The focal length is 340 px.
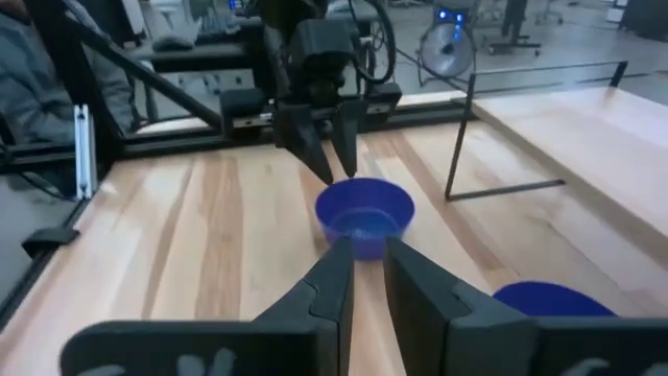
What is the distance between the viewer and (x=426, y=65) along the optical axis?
11.055 feet

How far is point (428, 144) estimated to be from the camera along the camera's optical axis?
61.9cm

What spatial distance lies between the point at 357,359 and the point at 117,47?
552mm

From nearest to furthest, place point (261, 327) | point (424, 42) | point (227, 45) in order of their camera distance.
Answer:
point (261, 327)
point (227, 45)
point (424, 42)

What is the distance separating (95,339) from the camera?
0.118 feet

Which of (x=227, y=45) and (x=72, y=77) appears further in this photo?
(x=227, y=45)

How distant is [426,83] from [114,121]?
3.165 meters

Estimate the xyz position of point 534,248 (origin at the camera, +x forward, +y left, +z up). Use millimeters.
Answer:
(398, -237, -69)

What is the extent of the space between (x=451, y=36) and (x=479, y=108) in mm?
3503

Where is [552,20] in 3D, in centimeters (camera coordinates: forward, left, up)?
(438.7, -285.2, 221.7)

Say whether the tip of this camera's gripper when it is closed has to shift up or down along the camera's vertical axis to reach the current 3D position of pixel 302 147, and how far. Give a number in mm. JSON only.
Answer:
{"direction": "up", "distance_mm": 58}

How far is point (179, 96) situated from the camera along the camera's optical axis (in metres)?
0.563

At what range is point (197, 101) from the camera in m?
0.581

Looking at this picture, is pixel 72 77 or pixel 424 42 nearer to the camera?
pixel 72 77

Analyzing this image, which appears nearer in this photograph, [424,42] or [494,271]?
[494,271]

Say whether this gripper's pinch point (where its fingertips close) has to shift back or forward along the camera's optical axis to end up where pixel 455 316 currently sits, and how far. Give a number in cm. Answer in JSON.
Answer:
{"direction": "back", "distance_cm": 5.0}

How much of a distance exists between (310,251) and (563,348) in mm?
378

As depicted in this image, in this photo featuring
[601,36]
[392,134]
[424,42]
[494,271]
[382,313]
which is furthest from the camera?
[601,36]

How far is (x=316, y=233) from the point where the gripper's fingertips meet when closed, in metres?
0.325

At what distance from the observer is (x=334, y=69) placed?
0.318m

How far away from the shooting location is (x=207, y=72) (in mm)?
1058

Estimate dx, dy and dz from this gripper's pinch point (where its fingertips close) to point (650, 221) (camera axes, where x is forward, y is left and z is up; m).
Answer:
(0.102, -0.188, -0.002)

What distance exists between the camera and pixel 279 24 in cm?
34.2

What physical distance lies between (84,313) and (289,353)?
40.8 cm

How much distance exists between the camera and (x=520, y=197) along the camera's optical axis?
48.0cm

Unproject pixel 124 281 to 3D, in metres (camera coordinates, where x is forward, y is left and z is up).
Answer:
(0.375, 0.235, -0.102)

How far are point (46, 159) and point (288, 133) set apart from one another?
0.524 m
